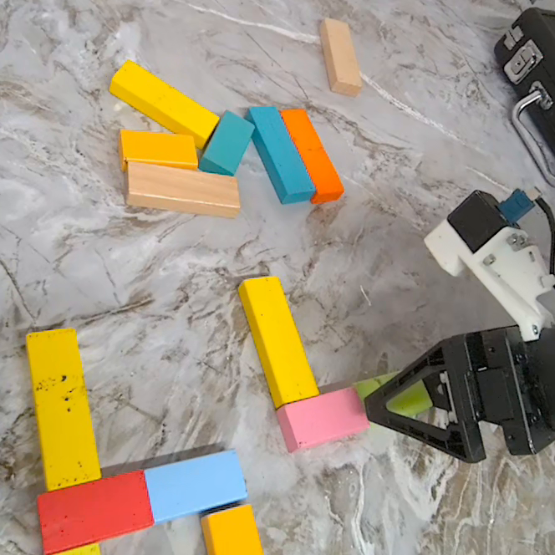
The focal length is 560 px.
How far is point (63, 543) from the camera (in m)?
0.298
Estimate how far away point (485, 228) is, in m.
0.346
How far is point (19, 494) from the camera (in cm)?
31.5
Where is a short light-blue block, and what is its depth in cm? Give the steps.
Pixel: (197, 485)
Edge pixels: (149, 497), (242, 473)
Size in pixels = sqrt((242 - 149)^2 + (497 - 473)^2) = 96 px
Actual size: about 5.8 cm
Depth = focal length * actual size / size in pixels = 560 * 5.8 / 96 = 33.8 cm
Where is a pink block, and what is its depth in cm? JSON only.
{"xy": [325, 419], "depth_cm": 38.2}
